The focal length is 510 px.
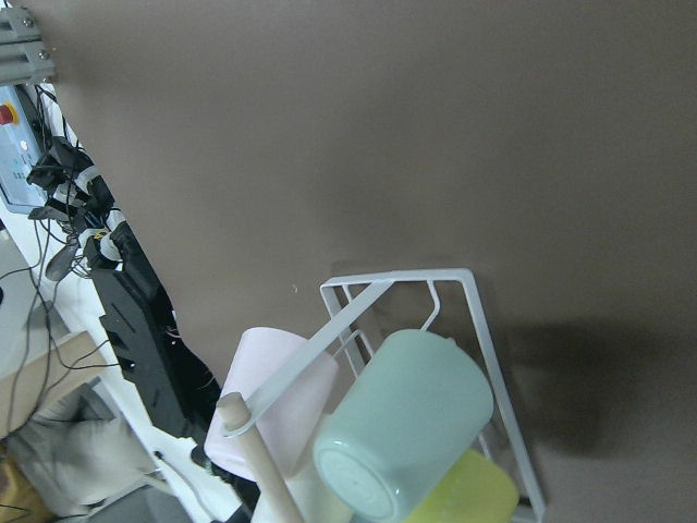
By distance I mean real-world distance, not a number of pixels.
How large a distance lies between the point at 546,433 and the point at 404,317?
134 millimetres

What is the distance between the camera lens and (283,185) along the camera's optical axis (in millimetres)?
414

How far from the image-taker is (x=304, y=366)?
29.9 centimetres

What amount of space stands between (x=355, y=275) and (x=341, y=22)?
186 mm

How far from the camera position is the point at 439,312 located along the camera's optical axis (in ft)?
1.24

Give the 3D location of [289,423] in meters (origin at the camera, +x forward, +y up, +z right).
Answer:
(0.320, -0.100, -0.038)

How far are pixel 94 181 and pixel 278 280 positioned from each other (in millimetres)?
420

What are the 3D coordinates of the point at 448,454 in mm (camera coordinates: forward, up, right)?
(257, -97, 50)

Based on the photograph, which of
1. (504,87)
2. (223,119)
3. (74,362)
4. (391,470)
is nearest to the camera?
(391,470)

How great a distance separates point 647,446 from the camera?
0.33 meters

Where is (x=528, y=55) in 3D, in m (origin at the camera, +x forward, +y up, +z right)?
(0.269, 0.111, 0.095)

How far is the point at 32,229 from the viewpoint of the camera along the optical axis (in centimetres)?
99.7

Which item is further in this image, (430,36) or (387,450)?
(430,36)

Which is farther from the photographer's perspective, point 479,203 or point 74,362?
point 74,362

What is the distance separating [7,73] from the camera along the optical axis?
487 millimetres

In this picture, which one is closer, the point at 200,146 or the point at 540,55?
the point at 540,55

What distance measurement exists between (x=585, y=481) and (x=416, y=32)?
33.5cm

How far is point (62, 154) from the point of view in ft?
2.42

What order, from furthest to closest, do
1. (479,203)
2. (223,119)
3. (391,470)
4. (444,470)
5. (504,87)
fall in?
(223,119) → (479,203) → (504,87) → (444,470) → (391,470)

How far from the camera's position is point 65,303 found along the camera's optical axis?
1.06 meters

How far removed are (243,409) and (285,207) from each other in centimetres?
20.1

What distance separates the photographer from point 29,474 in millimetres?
1412

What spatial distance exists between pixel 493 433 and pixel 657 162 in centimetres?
24.1
